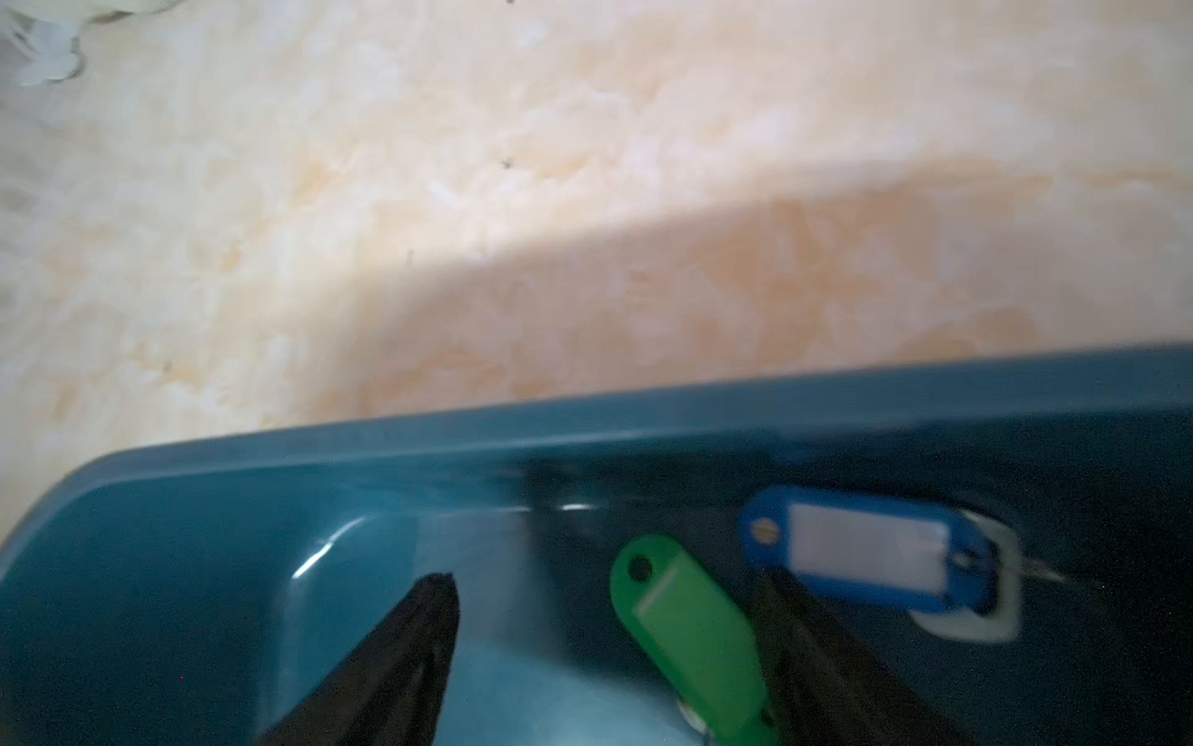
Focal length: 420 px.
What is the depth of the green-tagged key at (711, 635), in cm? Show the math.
Physical size ≈ 2.2 cm
Edge pixels: (664, 674), (742, 612)
Size in pixels = √((742 - 664)² + (674 - 612)²) = 100 px
Distance = focal length × physical size / size in pixels = 420 × 2.2 / 100 = 9.2 cm
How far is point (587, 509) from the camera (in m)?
0.115
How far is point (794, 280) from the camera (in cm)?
11.3
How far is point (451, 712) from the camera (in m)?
0.117
